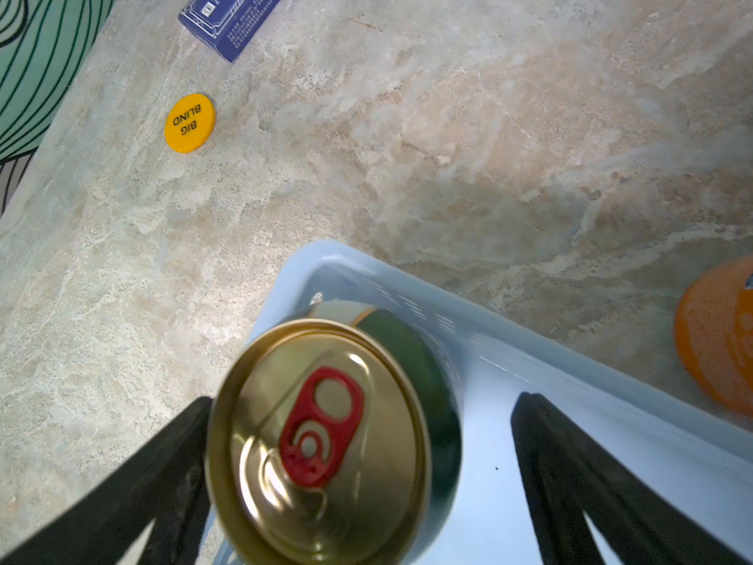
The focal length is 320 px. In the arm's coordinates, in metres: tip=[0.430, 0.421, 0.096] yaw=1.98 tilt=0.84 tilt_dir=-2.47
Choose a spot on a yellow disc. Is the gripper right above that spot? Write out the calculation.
Yellow disc: pixel (191, 118)
Going straight down, the gripper lands at: (363, 460)
Gap right in the image ≈ -0.178 m
Gap up in the image ≈ 0.231 m
Image right, in the arm's axes = (cos(yaw), sin(yaw)) = (cos(1.98), sin(1.98)) = (-0.398, 0.917)
Image up, in the arm's axes = (-sin(yaw), cos(yaw)) = (-0.917, -0.398)
Move = gap right * image right + gap up * image up = -0.178 * (-0.398, 0.917) + 0.231 * (-0.917, -0.398) = (-0.141, -0.255) m
Goal = tip + move = (0.430, 0.421) + (-0.141, -0.255) = (0.289, 0.166) m
Distance to move = sqrt((-0.141)^2 + (-0.255)^2) = 0.291 m
Lined up (within 0.02 m)? 0.291 >= 0.02, so no
